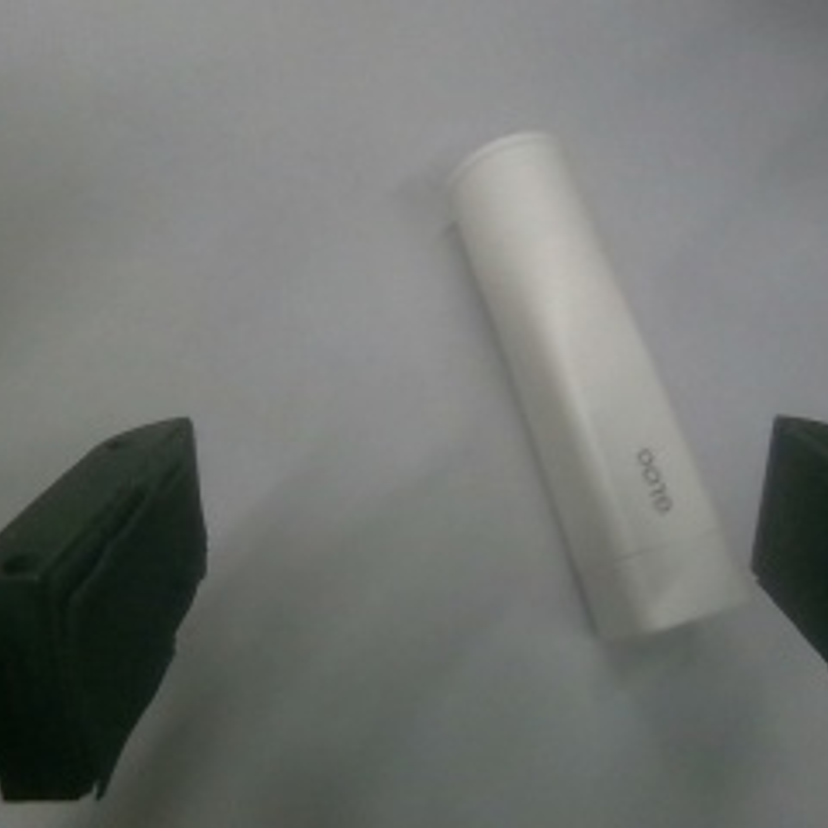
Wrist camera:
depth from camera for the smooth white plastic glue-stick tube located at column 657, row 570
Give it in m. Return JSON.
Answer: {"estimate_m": 0.11}
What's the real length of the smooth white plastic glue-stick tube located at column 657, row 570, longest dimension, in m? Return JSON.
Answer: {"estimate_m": 0.09}
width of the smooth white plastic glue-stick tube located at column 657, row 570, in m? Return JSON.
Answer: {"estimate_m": 0.02}
